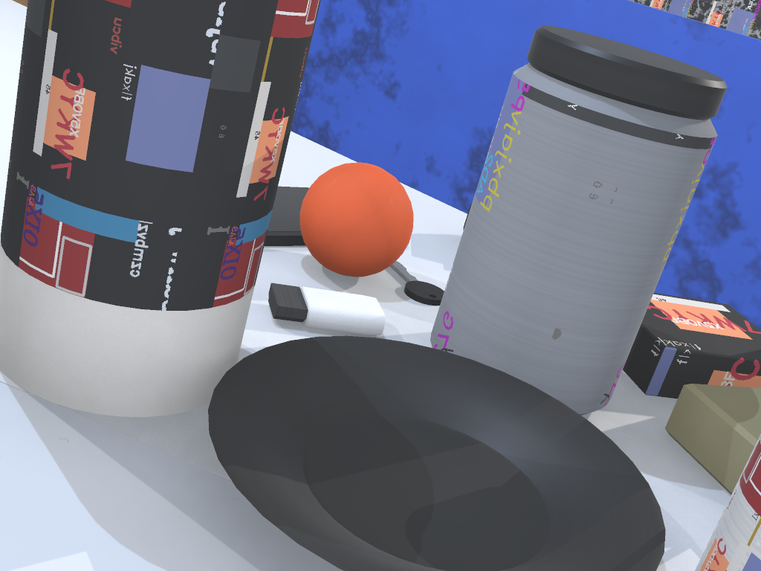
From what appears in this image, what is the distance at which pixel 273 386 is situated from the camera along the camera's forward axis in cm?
32.4

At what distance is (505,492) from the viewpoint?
31.9 cm

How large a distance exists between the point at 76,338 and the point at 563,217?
0.584 feet

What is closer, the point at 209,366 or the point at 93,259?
the point at 93,259

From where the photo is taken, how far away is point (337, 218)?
1.443 ft

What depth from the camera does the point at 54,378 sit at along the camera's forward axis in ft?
0.99

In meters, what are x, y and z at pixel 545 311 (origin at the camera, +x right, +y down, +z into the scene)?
(0.064, 0.010, 0.363)

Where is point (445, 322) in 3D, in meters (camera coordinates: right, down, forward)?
(0.028, 0.016, 0.396)

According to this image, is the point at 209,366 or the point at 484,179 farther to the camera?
the point at 484,179

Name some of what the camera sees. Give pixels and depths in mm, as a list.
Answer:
- plate (426, 462): 323 mm
- key (418, 288): 474 mm

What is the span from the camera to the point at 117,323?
0.29 m

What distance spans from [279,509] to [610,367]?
0.575ft

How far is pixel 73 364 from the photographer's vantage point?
0.981 ft

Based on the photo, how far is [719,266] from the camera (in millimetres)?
852

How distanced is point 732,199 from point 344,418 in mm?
611

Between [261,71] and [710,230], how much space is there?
66.5 cm

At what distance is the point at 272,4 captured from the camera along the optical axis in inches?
10.62

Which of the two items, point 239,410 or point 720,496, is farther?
point 720,496
